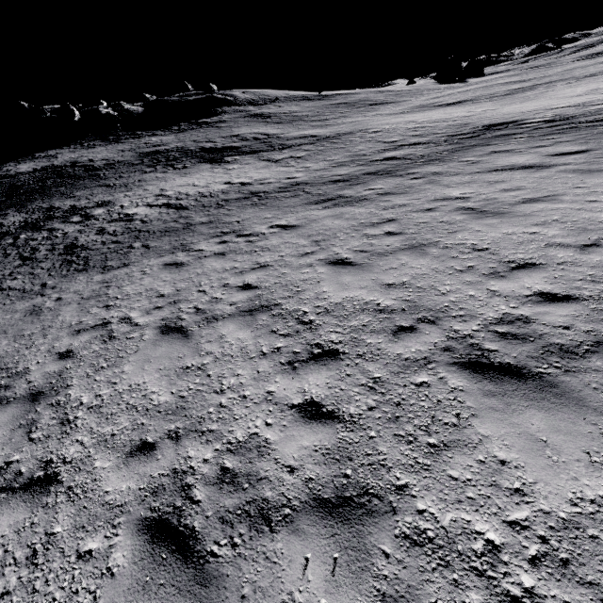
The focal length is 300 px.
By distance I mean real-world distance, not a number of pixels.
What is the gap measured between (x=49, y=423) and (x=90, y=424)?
0.84m

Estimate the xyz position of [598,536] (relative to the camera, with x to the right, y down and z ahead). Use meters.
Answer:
(2.32, 1.83, 2.35)

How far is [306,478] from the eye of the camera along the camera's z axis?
3.21m

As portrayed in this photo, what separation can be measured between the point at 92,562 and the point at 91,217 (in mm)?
20016

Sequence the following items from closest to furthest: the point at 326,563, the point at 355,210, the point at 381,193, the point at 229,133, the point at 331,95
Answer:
the point at 326,563 < the point at 355,210 < the point at 381,193 < the point at 229,133 < the point at 331,95

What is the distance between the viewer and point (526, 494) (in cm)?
268

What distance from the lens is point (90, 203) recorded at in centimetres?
2131

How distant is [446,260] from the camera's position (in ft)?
20.9

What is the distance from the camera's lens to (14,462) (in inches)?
169

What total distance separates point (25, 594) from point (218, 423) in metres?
2.24

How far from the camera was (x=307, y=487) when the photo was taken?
10.3 ft

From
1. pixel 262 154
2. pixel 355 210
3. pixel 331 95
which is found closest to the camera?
pixel 355 210

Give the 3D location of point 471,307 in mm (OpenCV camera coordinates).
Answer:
(2781, 100, 4930)

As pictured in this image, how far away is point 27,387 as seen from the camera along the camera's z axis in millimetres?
5766

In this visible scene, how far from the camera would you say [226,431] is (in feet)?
12.9

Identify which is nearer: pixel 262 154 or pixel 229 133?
pixel 262 154

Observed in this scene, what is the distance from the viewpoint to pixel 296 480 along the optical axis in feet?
10.5

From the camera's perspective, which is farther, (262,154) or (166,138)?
(166,138)

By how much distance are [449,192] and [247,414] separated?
9.64m

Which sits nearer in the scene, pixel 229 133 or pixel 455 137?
pixel 455 137

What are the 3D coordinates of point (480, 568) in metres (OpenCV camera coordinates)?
(1.39, 2.08, 2.34)

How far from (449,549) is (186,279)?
26.3 ft

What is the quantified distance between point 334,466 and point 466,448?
54.2 inches
